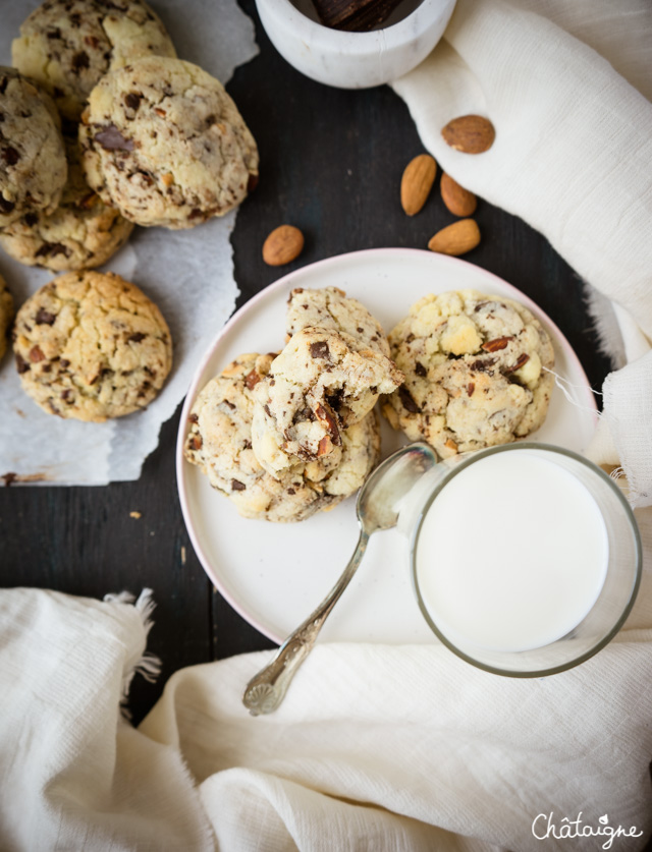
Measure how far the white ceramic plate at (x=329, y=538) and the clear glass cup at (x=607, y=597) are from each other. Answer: about 11.1cm
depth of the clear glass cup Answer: about 28.9cm
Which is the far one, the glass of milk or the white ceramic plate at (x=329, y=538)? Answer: the white ceramic plate
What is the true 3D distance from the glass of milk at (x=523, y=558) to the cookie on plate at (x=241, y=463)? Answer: about 10.6cm
